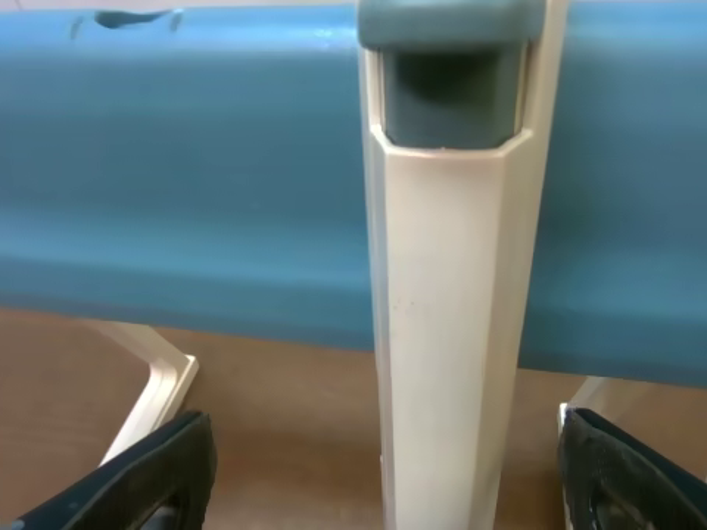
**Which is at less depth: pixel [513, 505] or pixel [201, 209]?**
Pixel [201, 209]

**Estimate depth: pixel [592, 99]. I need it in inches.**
About 3.0 inches

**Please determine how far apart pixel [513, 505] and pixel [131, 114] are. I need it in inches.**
About 11.3 inches

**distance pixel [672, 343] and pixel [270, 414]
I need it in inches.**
About 11.6 inches

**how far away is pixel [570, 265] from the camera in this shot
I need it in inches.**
About 3.7 inches

